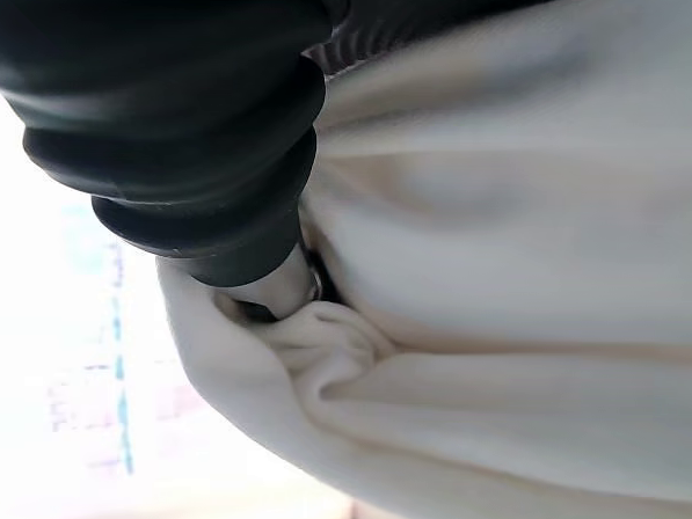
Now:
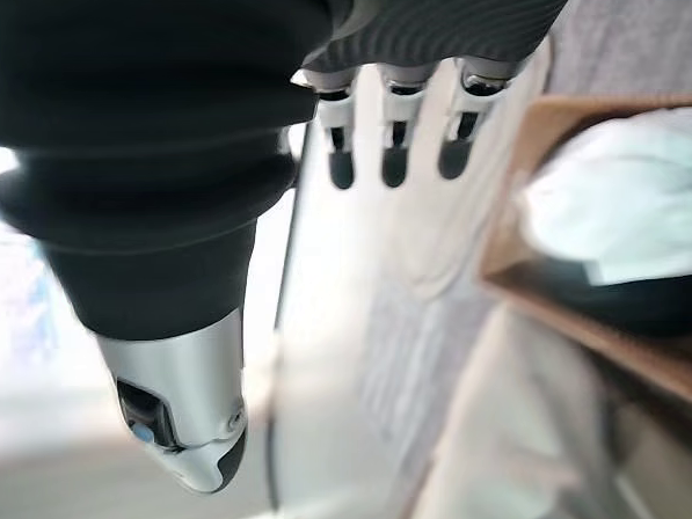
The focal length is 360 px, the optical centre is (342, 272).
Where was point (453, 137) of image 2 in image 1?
moved
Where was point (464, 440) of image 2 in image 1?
out of view
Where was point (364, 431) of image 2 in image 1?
out of view
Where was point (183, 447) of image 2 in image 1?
on the gripper
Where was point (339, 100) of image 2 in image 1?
moved
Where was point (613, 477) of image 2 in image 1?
out of view
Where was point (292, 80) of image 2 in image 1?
on the gripper
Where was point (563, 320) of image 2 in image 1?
out of view
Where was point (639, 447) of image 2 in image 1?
out of view
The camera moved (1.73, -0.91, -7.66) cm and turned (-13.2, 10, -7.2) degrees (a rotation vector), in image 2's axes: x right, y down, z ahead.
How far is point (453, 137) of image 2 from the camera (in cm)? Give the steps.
Match in image 1: it moved, so can't triangulate
Depth: about 15.8 cm
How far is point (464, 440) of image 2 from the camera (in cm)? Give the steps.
Match in image 1: out of view, so can't triangulate
Depth: about 46.4 cm
